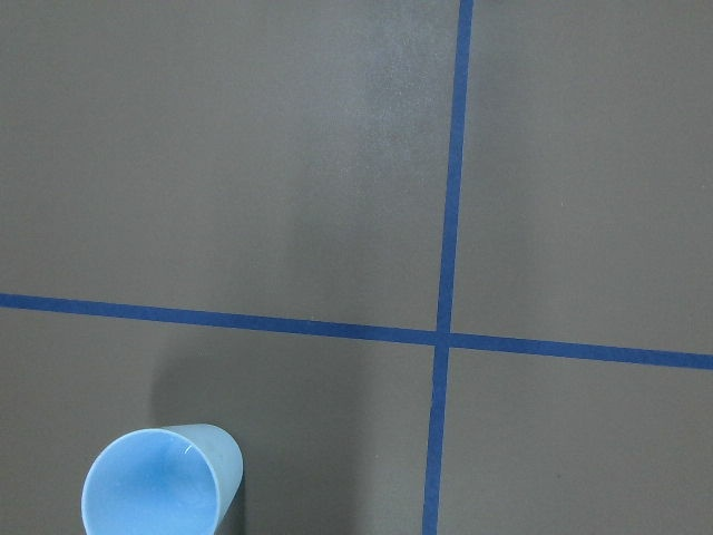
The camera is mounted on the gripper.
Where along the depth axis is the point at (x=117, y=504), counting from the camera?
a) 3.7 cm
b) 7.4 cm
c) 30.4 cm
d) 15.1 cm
c)
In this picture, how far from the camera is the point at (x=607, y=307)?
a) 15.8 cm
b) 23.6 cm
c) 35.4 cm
c)
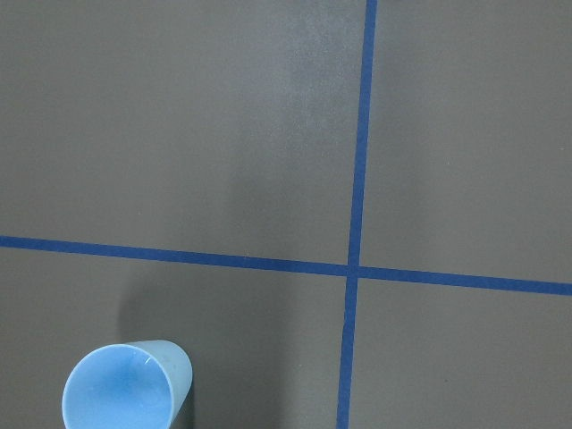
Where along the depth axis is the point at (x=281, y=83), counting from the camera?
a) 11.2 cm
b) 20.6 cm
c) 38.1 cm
c)
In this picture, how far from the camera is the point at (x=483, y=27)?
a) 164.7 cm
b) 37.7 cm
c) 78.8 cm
b)
